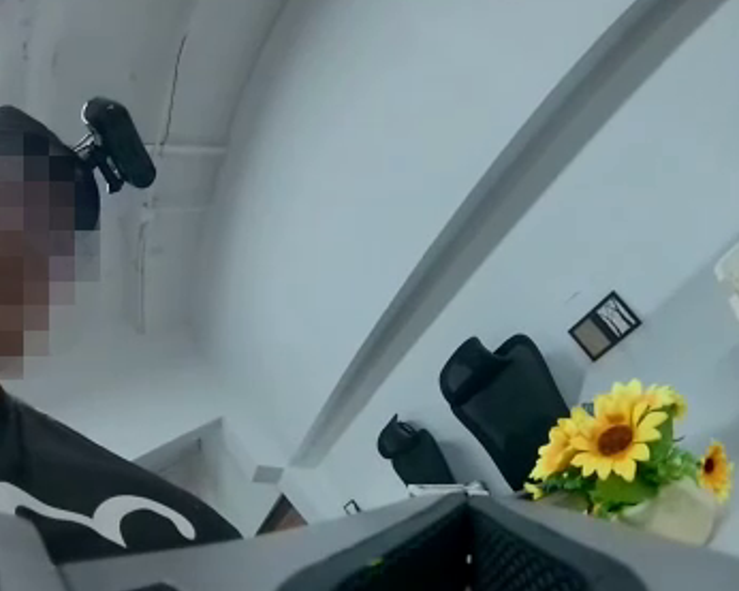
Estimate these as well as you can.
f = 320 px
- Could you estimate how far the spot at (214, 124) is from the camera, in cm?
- about 188.4 centimetres
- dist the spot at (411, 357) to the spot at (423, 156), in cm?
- about 88.1 centimetres
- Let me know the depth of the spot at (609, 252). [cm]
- about 86.7 centimetres
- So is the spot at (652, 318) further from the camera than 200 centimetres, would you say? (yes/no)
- no
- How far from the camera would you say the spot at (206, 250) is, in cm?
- about 243.3 centimetres
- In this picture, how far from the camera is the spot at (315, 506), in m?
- about 2.180 metres
